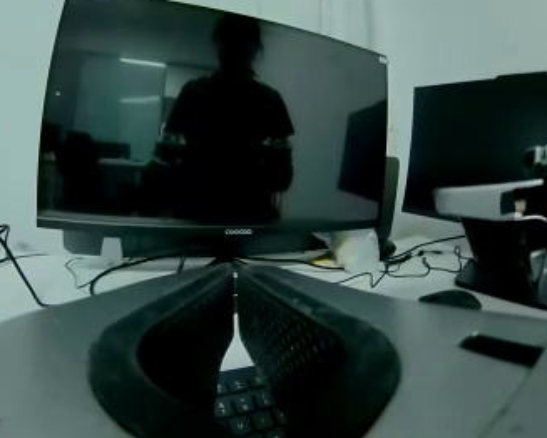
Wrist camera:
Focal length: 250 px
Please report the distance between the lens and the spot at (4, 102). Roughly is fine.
~13 in.
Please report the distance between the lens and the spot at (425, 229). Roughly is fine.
~35 in.
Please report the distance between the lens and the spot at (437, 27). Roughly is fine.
~28 in.
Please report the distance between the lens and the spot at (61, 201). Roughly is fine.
~11 in.
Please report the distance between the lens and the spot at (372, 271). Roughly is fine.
~22 in.
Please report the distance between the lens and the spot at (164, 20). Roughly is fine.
~11 in.
